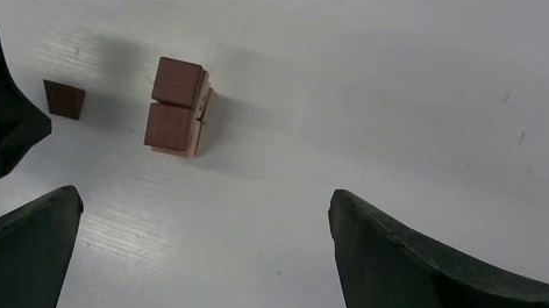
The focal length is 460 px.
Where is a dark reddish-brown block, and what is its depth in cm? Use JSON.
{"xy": [65, 99], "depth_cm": 41.7}
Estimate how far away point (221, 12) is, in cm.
41.4
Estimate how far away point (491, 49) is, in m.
0.394
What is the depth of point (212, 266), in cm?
41.4
